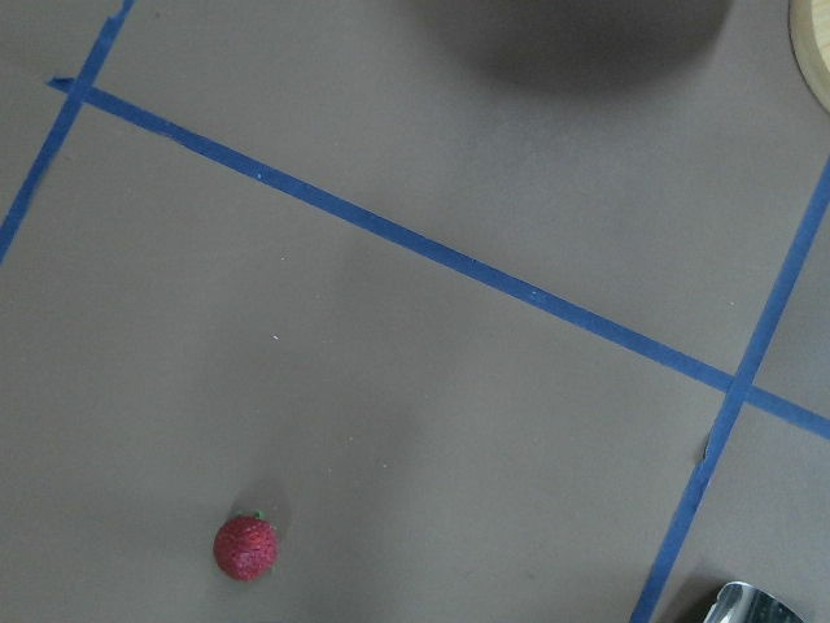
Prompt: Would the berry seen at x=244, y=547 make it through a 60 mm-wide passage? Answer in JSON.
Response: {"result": true}

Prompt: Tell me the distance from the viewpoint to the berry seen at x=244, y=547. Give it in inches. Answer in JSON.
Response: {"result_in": 11.5}

